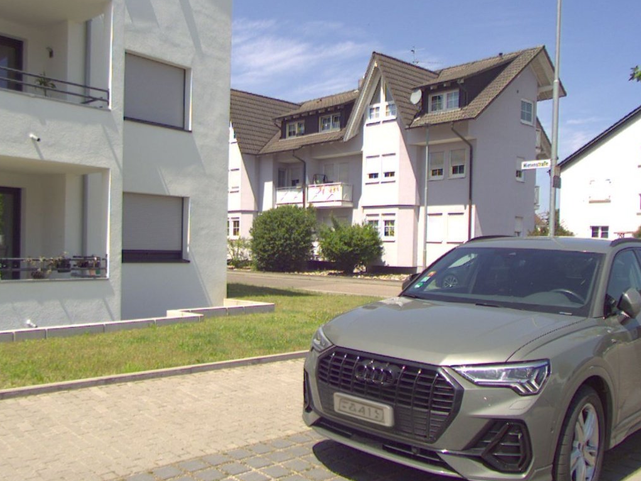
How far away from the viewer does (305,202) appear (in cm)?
3504

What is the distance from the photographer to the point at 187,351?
767cm

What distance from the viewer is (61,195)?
11.7 metres

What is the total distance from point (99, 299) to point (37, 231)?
2.78 m

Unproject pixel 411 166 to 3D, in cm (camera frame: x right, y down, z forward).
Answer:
(432, -341, 3070)

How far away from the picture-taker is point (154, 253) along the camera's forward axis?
13613mm

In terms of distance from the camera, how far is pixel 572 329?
3869 millimetres

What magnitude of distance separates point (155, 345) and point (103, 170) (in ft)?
13.2

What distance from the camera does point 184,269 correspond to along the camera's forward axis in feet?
45.9

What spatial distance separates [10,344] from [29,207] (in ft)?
15.7

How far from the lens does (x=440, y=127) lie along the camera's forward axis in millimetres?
29489

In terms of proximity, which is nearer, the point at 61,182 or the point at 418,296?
the point at 418,296

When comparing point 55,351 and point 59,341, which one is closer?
point 55,351

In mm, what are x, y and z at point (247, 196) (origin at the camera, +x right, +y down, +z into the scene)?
(-4408, -2540, 37247)

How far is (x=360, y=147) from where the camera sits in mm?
32831

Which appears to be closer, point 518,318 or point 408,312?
point 518,318

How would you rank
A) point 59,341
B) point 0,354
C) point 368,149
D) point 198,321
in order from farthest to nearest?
point 368,149 > point 198,321 > point 59,341 > point 0,354

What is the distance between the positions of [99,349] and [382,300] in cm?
461

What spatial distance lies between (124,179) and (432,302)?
381 inches

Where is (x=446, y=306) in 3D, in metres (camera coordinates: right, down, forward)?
(0.84, 0.43, 4.30)

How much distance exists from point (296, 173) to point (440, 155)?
9757 millimetres

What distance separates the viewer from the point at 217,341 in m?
8.52

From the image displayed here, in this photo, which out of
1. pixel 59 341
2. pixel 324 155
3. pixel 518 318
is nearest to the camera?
pixel 518 318
